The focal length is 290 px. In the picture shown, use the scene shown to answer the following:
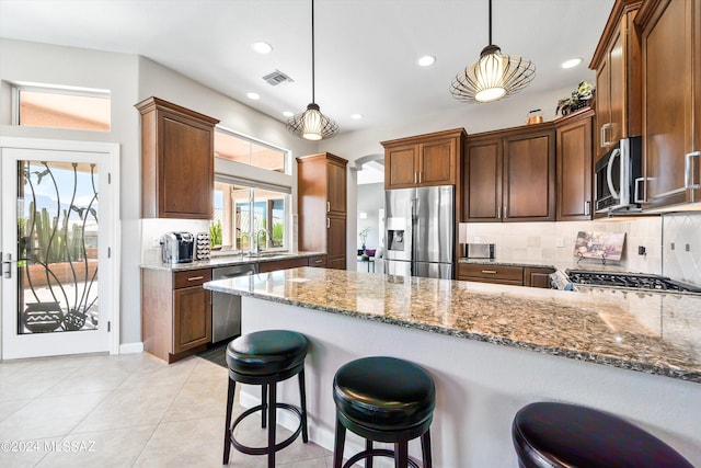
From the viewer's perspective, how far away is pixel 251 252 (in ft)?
13.9

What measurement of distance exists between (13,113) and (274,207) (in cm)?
296

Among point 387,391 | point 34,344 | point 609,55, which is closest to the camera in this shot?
point 387,391

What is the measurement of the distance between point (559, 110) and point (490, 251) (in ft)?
6.15

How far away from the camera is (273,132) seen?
183 inches

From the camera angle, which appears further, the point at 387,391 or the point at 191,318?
the point at 191,318

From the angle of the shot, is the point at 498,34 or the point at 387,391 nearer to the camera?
the point at 387,391

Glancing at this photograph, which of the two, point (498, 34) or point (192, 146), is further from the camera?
point (192, 146)

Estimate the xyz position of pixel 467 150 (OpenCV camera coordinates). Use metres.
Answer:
(1.57, -1.12, 3.89)

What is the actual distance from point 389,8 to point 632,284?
2800 millimetres

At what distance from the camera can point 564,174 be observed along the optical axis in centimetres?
327

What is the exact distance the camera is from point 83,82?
2908 mm

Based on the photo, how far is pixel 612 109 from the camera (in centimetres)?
189

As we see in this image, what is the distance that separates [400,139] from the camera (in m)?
4.13

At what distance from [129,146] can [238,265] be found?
1649 millimetres

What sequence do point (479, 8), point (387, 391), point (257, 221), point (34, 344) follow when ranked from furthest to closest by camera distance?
point (257, 221), point (34, 344), point (479, 8), point (387, 391)

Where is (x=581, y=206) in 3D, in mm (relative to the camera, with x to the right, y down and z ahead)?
(2501, -297, 3125)

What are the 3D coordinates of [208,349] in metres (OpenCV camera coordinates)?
(-1.56, 1.27, 3.18)

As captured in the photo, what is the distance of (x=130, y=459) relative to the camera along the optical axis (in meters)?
1.61

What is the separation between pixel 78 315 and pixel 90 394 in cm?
109

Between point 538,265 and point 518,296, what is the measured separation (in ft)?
6.75

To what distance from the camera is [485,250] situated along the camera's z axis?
3988 millimetres

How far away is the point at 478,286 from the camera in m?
1.70
